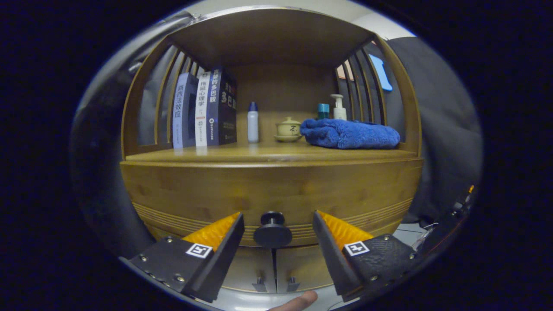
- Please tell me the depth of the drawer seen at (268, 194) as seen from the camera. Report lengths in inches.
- about 6 inches
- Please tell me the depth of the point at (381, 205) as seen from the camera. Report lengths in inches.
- about 6 inches
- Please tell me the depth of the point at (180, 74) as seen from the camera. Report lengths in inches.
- about 10 inches
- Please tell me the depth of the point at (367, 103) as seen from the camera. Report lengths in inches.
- about 12 inches
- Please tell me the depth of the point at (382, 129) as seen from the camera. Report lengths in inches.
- about 8 inches
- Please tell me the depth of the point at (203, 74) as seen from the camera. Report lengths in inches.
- about 11 inches
